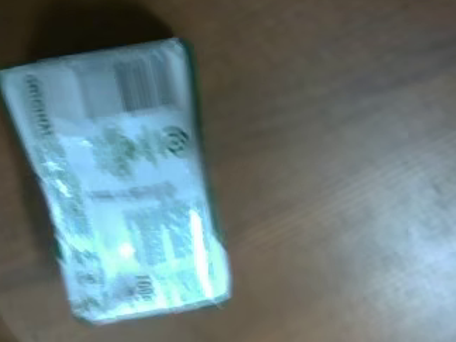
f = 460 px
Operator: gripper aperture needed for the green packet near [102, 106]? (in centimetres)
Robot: about 5.0 cm
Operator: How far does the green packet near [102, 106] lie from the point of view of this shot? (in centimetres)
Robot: about 12.9 cm
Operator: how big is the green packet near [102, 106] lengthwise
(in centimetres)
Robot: about 8.4 cm
